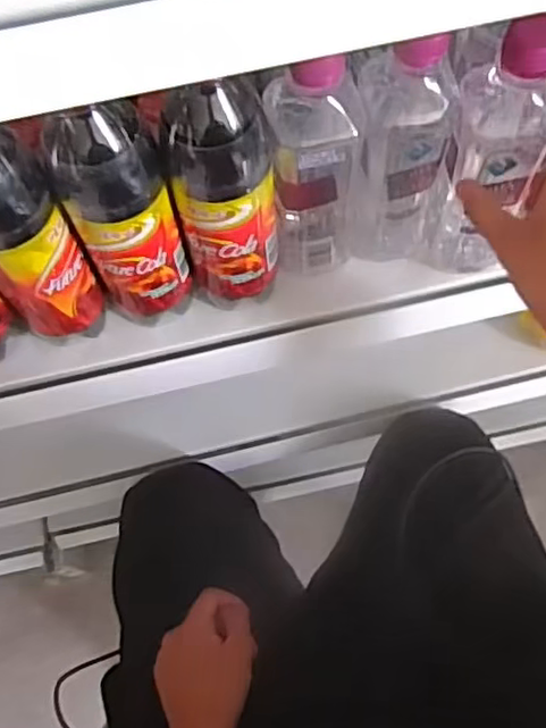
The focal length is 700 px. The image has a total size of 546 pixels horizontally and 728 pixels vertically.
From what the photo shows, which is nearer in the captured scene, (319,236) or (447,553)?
(319,236)

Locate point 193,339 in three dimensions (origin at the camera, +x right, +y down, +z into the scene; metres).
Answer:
(-0.061, -0.019, 0.537)

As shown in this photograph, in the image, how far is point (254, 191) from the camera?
413 mm

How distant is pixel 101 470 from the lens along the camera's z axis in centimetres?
81.1

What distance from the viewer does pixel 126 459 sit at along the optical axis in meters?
0.811

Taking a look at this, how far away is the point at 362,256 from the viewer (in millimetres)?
529

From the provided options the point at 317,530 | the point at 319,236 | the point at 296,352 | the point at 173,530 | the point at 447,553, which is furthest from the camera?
the point at 317,530

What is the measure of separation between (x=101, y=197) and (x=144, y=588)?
45.4cm

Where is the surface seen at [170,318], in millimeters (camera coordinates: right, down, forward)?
(-77, -34, 527)

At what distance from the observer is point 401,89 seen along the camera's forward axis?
410 millimetres

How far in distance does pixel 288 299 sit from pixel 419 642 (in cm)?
31.6

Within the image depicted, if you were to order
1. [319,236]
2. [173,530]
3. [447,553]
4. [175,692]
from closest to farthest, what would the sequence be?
[319,236] → [175,692] → [447,553] → [173,530]

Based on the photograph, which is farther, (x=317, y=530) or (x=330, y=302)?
(x=317, y=530)

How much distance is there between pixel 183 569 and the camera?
73.3 cm

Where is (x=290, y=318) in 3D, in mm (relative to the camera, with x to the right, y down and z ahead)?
(13, -34, 532)

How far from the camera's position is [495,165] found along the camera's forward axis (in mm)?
425

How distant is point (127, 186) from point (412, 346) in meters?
0.478

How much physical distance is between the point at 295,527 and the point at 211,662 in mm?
652

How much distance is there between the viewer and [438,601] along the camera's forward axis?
0.607 meters

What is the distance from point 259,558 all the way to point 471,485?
0.786ft

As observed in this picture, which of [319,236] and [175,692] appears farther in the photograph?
[175,692]

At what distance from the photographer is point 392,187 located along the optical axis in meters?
0.458

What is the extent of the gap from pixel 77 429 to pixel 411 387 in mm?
386
